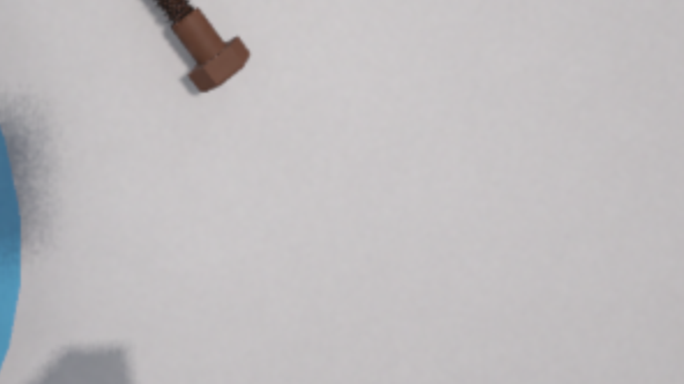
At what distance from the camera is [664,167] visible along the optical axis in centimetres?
23.4

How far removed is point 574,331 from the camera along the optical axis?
0.240m

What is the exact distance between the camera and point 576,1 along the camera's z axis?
0.205 meters

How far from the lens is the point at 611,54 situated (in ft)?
0.703

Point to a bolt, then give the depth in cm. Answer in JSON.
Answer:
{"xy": [192, 28], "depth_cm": 15.3}

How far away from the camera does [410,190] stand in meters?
0.202

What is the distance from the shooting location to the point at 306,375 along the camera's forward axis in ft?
0.678

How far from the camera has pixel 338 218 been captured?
0.196 m
